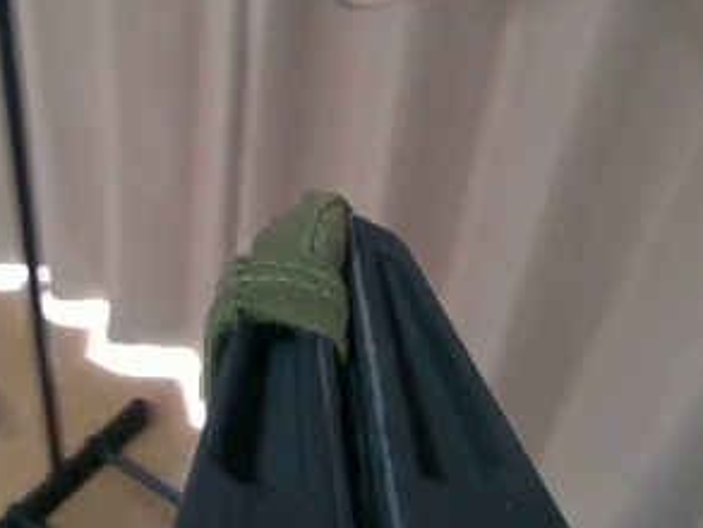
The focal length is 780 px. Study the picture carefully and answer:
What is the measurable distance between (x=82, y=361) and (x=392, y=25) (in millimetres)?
746

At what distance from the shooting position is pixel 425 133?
0.861 m

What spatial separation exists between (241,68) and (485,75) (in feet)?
0.927

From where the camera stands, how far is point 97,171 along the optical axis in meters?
1.077

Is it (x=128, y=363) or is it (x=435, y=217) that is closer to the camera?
(x=435, y=217)

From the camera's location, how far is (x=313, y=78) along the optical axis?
34.71 inches

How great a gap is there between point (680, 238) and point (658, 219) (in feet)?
0.100

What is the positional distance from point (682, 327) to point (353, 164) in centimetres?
41.0

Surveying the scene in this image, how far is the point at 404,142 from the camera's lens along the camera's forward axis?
87.2 cm

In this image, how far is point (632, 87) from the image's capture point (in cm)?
77.3

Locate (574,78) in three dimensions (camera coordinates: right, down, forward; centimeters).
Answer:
(21.7, -18.3, 79.0)

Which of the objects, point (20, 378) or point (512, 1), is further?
point (20, 378)

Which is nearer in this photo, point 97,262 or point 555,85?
point 555,85

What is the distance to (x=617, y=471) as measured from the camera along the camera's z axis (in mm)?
1057

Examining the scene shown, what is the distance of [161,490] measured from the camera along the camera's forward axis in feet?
3.456

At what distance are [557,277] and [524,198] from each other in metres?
0.105

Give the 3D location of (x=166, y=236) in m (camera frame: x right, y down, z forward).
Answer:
(-0.265, -0.040, 1.096)

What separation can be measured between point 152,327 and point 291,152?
0.422m

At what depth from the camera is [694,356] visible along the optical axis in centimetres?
91.9

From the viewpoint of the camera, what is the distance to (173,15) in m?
0.896

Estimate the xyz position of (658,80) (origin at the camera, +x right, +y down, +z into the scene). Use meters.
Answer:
(0.287, -0.173, 0.763)
